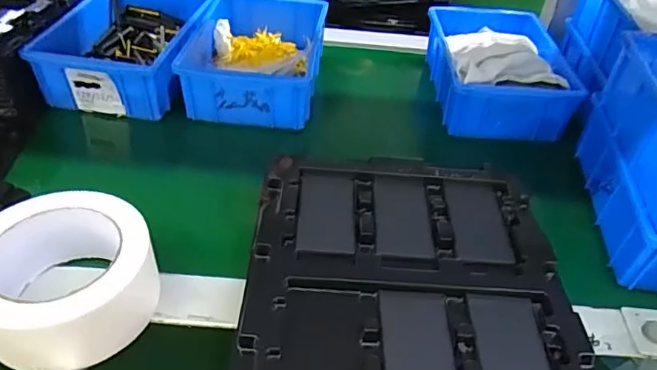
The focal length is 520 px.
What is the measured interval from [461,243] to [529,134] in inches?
8.60

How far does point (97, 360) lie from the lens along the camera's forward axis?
0.331m

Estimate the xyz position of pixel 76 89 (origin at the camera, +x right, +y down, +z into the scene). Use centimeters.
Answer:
(-25.7, -9.7, 54.2)

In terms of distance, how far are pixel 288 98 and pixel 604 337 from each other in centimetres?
34.8

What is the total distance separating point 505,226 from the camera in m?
0.415

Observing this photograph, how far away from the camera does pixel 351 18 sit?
0.755 meters

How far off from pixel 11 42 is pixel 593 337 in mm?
572

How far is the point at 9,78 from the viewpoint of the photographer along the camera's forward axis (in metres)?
0.519

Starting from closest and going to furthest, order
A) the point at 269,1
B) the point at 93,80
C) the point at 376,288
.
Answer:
the point at 376,288 < the point at 93,80 < the point at 269,1

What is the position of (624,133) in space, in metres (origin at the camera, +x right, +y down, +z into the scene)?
(0.251, -0.043, 0.437)

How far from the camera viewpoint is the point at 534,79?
556 mm

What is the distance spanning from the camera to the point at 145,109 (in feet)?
1.798

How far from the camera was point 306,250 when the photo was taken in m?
0.379

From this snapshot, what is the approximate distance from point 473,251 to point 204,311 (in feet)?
0.665

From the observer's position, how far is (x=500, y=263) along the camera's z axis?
37.9cm

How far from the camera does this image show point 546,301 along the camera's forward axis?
1.143 feet

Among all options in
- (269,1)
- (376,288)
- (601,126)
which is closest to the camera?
(376,288)

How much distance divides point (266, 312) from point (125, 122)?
0.326 metres

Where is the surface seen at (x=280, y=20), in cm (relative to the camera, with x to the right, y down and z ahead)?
(-6.0, -21.0, 67.5)

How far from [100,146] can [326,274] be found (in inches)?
13.87

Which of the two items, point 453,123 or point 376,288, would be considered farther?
point 453,123

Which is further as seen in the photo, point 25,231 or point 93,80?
point 93,80

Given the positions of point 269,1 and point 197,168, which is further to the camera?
point 269,1
